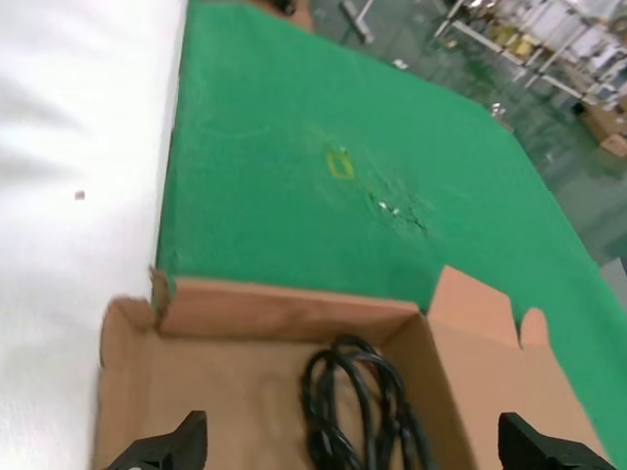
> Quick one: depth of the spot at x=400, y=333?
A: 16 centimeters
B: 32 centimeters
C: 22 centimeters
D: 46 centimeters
B
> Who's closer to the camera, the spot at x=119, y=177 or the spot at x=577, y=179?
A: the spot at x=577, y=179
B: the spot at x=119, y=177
B
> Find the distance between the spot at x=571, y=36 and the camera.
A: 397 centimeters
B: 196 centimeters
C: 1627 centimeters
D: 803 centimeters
A
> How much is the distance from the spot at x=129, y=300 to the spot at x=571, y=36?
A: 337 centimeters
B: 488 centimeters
B
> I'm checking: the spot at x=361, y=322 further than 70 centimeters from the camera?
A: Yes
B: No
B
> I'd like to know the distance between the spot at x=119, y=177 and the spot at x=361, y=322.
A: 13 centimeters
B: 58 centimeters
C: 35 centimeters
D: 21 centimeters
D
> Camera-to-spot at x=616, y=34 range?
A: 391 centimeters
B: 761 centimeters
A
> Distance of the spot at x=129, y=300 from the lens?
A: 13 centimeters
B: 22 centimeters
B
